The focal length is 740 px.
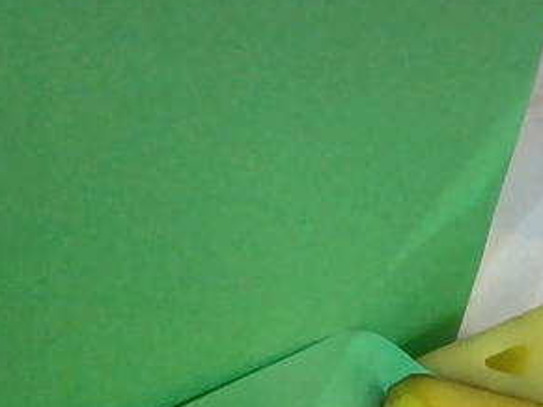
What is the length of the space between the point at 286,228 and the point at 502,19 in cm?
5.3

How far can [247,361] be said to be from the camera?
87 millimetres

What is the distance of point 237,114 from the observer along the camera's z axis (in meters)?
0.074

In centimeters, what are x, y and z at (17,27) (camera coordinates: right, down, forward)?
(-1.8, -1.3, 5.3)

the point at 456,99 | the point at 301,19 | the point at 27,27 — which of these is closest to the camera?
the point at 27,27

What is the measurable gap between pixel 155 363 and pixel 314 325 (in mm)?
27

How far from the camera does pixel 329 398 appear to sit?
0.334 feet

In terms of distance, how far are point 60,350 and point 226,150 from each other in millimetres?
25

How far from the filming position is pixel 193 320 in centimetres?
7.7

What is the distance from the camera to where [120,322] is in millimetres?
69

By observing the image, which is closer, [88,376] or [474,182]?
[88,376]

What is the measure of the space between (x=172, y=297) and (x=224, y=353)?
13mm

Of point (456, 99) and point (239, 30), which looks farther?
point (456, 99)

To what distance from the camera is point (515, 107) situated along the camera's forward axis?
0.125 meters

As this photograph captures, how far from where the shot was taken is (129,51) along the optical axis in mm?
61

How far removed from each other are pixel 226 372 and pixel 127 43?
0.040 metres

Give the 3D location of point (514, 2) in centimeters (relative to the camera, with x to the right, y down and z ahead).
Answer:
(3.7, -3.1, 11.4)

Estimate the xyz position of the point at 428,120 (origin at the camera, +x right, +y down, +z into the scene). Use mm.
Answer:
(22, -12, 103)

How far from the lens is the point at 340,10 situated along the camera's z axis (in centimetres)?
8.1

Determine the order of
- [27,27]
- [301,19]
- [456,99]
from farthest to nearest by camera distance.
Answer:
[456,99] > [301,19] > [27,27]

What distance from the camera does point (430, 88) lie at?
0.101 m

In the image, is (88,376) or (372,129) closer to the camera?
(88,376)
